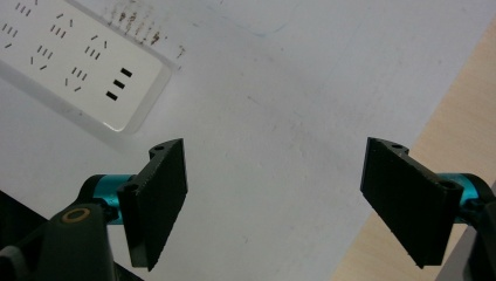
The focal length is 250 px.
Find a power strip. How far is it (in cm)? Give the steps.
Position in the image: (61, 49)
Edges: (55, 95), (95, 20)
Apparent size = √((95 - 55)² + (95 - 20)²) = 85 px
True size ≈ 8.7 cm
Depth = focal length × true size / apparent size = 250 × 8.7 / 85 = 25.6 cm
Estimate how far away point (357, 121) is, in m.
0.28
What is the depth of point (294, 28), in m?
0.28
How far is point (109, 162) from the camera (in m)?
0.28
